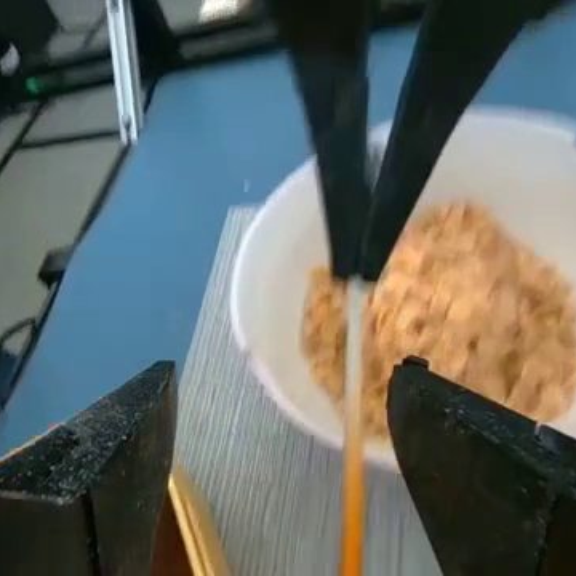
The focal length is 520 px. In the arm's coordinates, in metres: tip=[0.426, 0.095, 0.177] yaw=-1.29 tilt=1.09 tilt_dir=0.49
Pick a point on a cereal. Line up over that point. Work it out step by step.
Cereal: pixel (471, 303)
Going straight down, the gripper lands at: (394, 557)
Offset right in the image ≈ 0.058 m
Offset up in the image ≈ 0.086 m
Image right, in the arm's axes = (cos(yaw), sin(yaw)) = (cos(-1.29), sin(-1.29)) = (0.277, -0.961)
Image up, in the arm's axes = (-sin(yaw), cos(yaw)) = (0.961, 0.277)
Move = offset right * image right + offset up * image up = 0.058 * (0.277, -0.961) + 0.086 * (0.961, 0.277) = (0.099, -0.032) m
Goal = tip + move = (0.426, 0.095) + (0.099, -0.032) = (0.525, 0.063) m
Distance to move = sqrt(0.099^2 + (-0.032)^2) = 0.104 m
Lined up already (within 0.02 m)? 0.104 >= 0.02, so no
